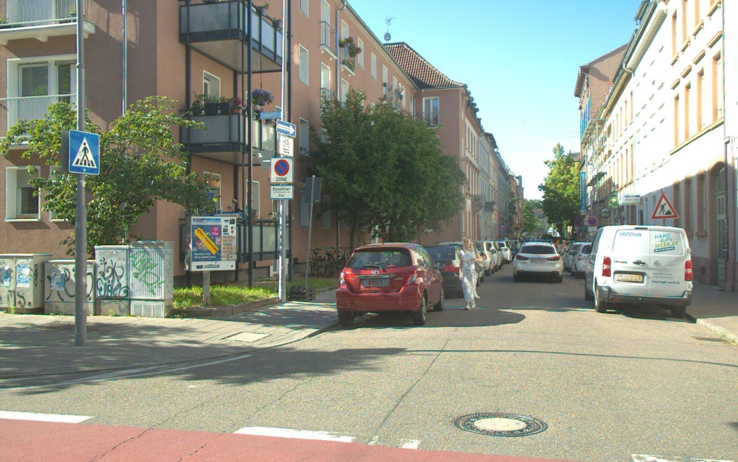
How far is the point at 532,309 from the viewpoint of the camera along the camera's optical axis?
584 inches

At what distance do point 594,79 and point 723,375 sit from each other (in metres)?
77.1

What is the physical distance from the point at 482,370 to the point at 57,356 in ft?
19.5

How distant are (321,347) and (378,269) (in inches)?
104

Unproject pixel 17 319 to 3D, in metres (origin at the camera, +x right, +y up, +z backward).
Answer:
(-6.79, -1.62, -13.06)

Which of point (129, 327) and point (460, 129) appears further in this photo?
point (460, 129)

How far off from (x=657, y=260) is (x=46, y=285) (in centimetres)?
1252

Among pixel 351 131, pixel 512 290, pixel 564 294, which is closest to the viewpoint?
pixel 564 294

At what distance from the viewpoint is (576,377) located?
24.6 ft

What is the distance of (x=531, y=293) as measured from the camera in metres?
19.3

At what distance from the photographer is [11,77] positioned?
18200 millimetres

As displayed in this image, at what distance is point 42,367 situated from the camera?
8740 millimetres

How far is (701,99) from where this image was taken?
2411 cm

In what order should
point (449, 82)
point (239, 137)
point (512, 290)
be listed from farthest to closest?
point (449, 82) → point (512, 290) → point (239, 137)

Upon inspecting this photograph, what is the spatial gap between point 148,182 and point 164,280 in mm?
2395

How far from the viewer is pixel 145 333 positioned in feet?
36.7

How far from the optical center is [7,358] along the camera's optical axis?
9.36 meters

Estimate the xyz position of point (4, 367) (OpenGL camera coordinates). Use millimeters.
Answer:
(-4722, -1679, -8776)

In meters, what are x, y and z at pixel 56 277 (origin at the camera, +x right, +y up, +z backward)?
(-6.20, -0.88, -13.44)

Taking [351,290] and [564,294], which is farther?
[564,294]

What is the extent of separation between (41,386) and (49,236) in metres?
11.2

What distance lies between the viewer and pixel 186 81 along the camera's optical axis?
60.5 ft

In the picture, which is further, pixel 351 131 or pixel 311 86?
pixel 311 86
